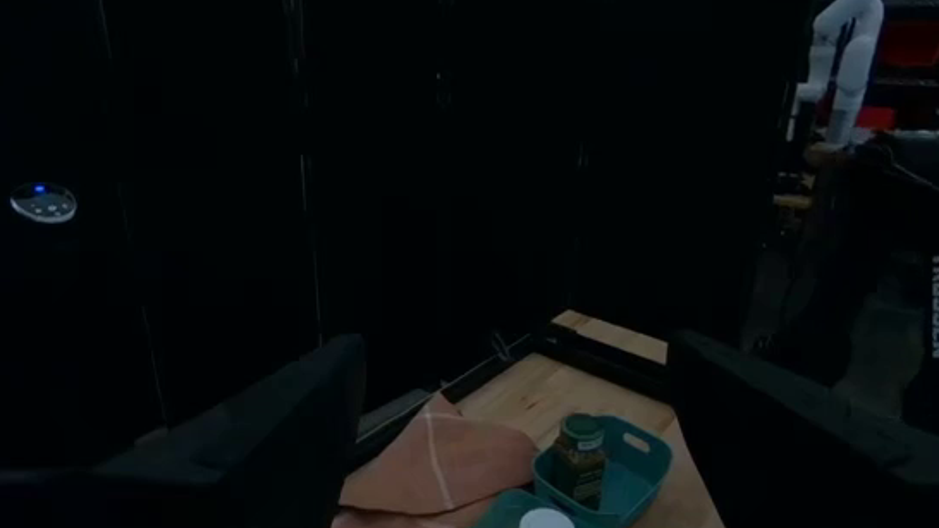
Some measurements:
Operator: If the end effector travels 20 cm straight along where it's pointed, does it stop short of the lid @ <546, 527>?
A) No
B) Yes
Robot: B)
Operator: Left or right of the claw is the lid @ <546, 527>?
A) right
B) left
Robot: A)
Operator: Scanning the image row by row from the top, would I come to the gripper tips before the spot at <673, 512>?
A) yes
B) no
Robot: A)
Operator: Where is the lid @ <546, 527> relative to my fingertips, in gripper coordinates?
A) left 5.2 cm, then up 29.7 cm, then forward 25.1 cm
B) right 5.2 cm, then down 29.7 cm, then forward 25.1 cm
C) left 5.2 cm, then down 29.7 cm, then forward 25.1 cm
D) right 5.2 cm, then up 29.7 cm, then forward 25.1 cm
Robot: B)
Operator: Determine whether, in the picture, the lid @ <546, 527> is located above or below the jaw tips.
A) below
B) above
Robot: A)
